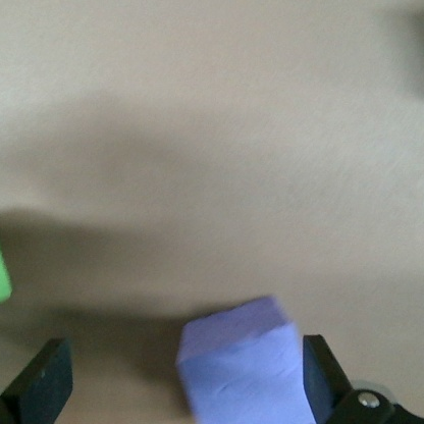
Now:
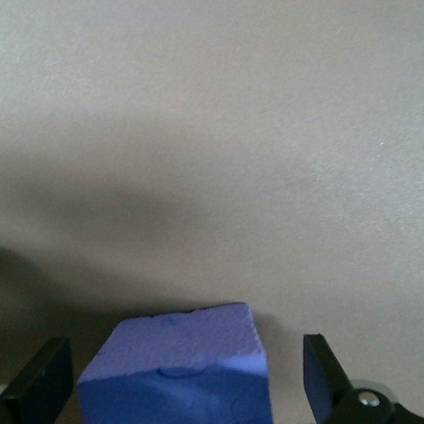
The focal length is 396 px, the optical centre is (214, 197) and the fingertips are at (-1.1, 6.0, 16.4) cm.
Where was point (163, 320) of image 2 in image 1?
[217, 318]
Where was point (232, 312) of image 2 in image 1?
[265, 302]
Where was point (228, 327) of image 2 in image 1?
[263, 314]
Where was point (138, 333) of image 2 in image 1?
[203, 328]
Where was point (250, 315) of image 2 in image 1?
[278, 302]
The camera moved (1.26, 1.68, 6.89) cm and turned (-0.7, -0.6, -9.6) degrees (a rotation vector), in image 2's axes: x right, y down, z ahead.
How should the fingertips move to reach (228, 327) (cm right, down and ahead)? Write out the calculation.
In image 1: (263, 314)
Lens distortion: small
Without the rotation = (263, 314) rotated by (0.7, 0.6, 9.6) degrees = (247, 316)
Parallax in x = 247 - 228 = 19 px
Pixels from centre = 247 - 214 = 33 px
Depth = (focal length * move right - pixels from centre * move ahead) / parallax = (396 * 1.26 - 33 * 6.89) / 19 = (498.96 - 227.37) / 19 = 271.59 / 19 = 14.3 cm
Right of the camera = (x - centre x) * depth / focal length = (228 - 214) * 14.3 / 396 = 0.5 cm
Down from the camera = (y - centre y) * depth / focal length = (327 - 197) * 14.3 / 396 = 4.7 cm
From the fingertips = (right, down, depth) - fingertips = (0.5, 4.7, 14.3) - (-1.1, 6.0, 16.4) = (1.6, -1.3, -2.1) cm
Between the fingers? maybe
